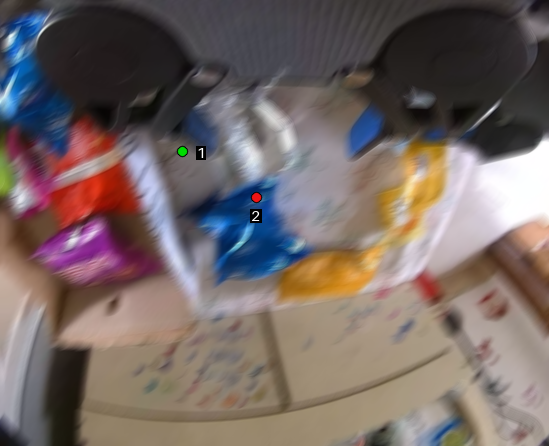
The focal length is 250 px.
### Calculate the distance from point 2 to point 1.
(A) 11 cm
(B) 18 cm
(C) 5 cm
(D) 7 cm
D

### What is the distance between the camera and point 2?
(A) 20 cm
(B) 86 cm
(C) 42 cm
A

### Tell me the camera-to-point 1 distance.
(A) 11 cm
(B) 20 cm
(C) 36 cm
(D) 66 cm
B

